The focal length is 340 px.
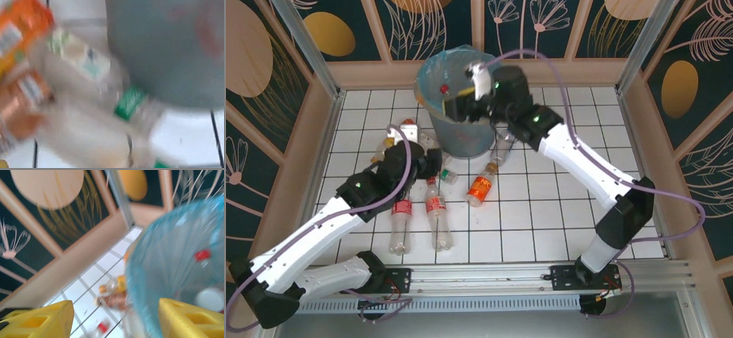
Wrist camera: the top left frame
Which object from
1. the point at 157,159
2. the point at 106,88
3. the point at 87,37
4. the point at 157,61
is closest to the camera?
the point at 157,61

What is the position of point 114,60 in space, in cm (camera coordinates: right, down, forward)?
(0.3, -2.5, 36.8)

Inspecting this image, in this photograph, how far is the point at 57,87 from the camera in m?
0.361

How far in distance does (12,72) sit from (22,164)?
9.8 centimetres

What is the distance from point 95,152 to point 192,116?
4.66 inches

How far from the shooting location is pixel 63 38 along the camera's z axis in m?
0.375

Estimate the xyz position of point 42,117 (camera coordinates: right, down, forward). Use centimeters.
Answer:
(-6.9, 3.3, 35.5)

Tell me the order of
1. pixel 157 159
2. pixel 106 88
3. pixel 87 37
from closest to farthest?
1. pixel 157 159
2. pixel 106 88
3. pixel 87 37

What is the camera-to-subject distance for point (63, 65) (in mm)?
360

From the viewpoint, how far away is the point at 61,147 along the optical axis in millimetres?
379

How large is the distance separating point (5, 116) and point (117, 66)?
121 millimetres

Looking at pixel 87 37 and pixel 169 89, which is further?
pixel 87 37

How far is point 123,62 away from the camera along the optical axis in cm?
37.5

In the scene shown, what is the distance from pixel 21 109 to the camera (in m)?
0.338

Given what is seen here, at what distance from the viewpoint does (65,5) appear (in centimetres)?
47.2

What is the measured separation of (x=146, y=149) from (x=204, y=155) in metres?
0.065

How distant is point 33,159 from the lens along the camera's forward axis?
0.373 meters

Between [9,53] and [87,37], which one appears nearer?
[9,53]

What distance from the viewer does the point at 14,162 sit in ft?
1.220

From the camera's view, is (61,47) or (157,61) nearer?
(157,61)

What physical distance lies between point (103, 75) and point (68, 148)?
89mm

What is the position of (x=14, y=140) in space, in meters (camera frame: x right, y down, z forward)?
(-0.094, 0.054, 0.347)

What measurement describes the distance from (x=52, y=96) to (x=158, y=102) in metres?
0.109
